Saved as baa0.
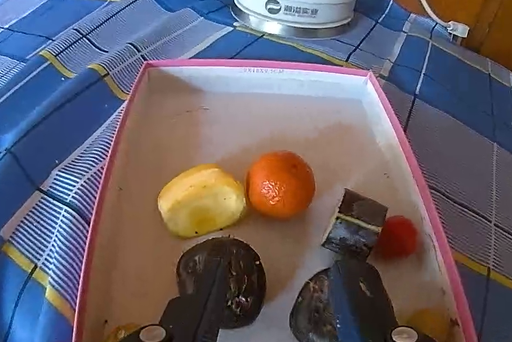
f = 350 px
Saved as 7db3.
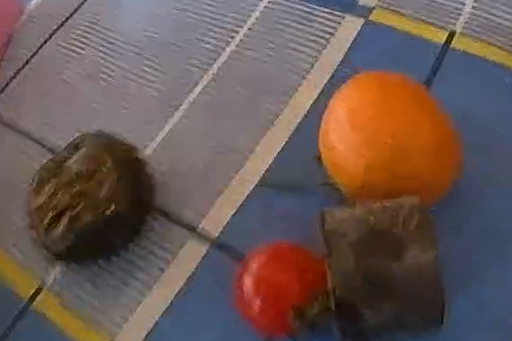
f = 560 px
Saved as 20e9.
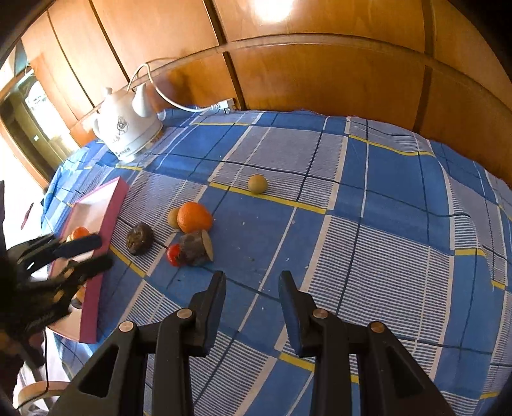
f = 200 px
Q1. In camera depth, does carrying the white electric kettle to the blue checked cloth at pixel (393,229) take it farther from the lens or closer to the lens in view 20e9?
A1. Closer.

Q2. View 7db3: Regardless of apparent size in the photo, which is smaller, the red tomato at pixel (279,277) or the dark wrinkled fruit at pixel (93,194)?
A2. The red tomato.

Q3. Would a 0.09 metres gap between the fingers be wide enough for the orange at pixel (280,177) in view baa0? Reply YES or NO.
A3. YES.

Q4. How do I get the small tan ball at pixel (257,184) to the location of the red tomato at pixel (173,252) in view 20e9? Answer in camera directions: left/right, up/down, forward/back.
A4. Left by 0.092 metres; down by 0.079 metres; back by 0.035 metres.

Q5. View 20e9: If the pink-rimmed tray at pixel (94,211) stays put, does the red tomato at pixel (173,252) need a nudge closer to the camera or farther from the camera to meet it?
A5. Farther.

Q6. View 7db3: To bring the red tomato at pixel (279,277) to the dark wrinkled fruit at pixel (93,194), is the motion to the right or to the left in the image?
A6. Left.

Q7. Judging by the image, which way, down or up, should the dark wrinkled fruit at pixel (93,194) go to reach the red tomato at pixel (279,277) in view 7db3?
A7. Down.

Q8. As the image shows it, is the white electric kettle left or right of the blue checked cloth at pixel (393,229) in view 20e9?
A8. Left.

